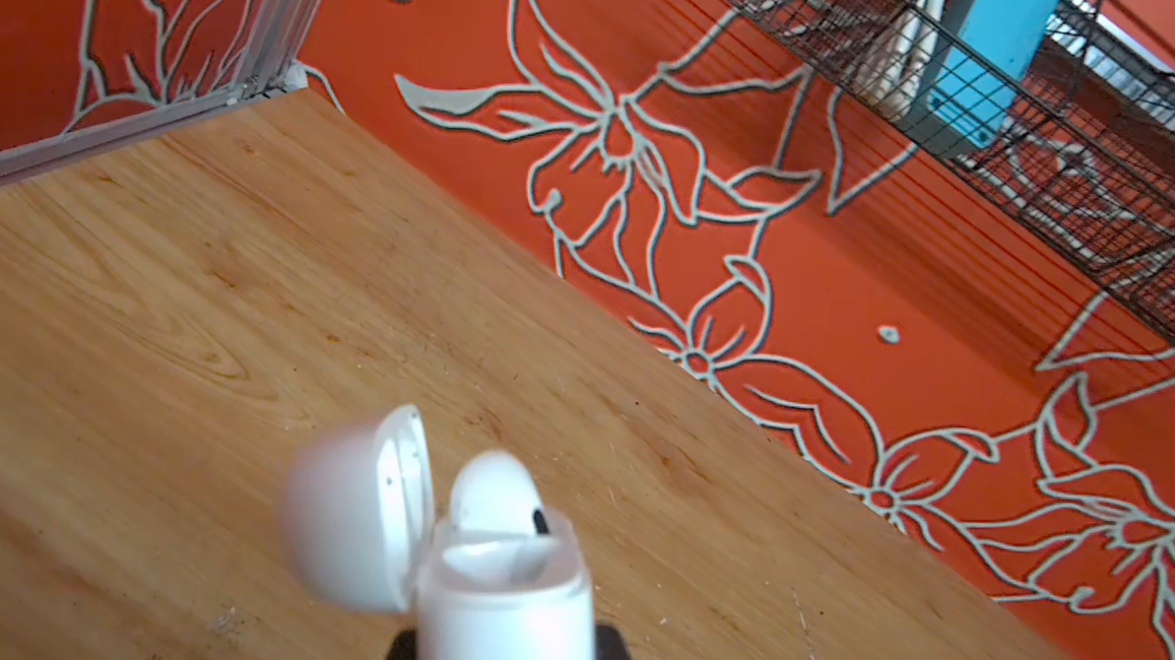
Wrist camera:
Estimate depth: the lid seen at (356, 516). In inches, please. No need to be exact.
3 inches.
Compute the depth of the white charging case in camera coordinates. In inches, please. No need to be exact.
3 inches.
